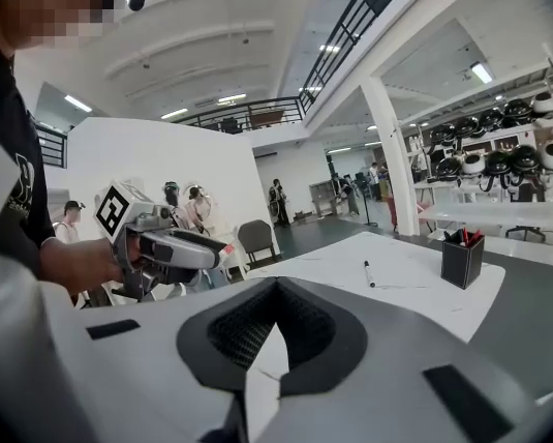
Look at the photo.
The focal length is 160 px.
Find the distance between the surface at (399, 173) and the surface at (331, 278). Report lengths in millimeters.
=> 2063
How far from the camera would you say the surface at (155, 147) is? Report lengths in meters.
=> 1.918
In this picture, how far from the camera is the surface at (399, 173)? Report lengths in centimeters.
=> 172.2
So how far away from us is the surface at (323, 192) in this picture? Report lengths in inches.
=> 182.8
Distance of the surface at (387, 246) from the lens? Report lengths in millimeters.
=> 603
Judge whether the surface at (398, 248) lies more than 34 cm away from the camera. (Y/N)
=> Y
